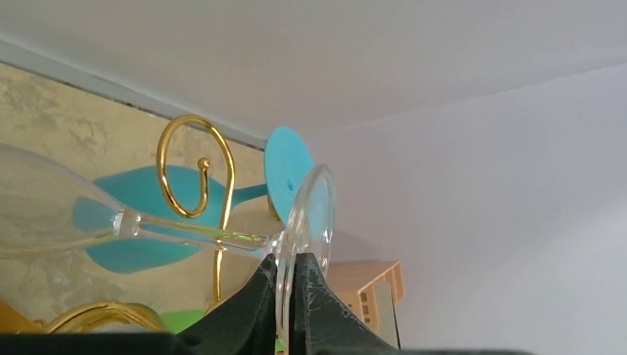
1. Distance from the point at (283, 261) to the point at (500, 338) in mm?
Estimated: 858 mm.
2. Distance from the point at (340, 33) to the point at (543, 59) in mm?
Estimated: 419 mm.
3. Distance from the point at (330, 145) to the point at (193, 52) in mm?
Estimated: 533 mm.
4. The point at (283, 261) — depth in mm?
131 mm.
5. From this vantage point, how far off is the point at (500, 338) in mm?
829 mm or so.
